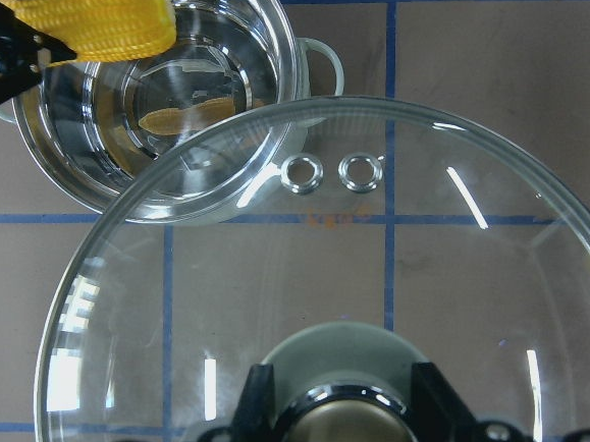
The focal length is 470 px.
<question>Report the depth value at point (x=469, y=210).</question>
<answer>~18.3 inches</answer>
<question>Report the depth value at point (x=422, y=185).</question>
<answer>~17.8 inches</answer>
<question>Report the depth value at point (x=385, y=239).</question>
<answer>~19.5 inches</answer>
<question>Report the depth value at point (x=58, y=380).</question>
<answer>~8.2 inches</answer>
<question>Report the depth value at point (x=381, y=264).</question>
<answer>~19.7 inches</answer>
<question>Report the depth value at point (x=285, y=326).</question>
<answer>~18.8 inches</answer>
